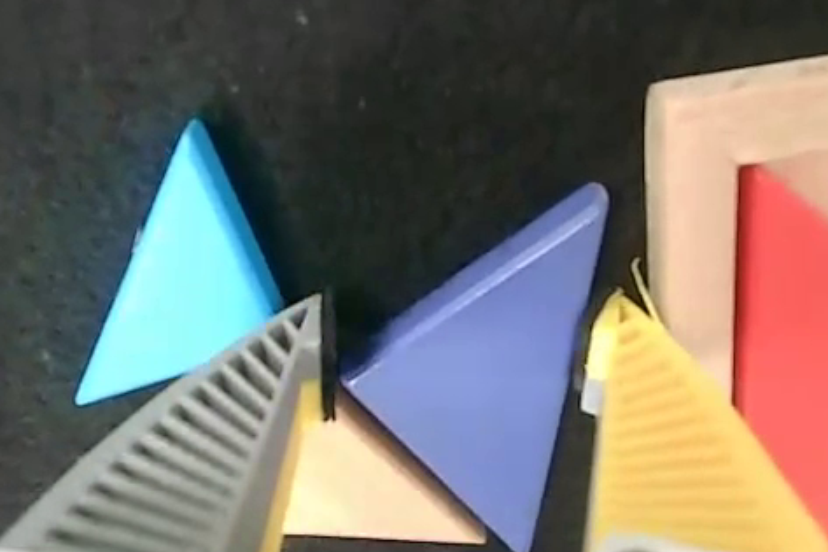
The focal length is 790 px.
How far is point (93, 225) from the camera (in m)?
0.115
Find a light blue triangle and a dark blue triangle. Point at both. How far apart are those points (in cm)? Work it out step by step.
Light blue triangle: pixel (182, 272), depth ≈ 11.0 cm
Dark blue triangle: pixel (489, 377), depth ≈ 12.1 cm
Gap in the image plane ≈ 4.7 cm
Depth gap = 12.1 − 11.0 = 1.1 cm
Total distance = √(gap in the image plane² + depth gap²) = √(4.7² + 1.1²) = 4.8 cm
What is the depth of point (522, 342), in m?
0.119
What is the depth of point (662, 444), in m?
0.093
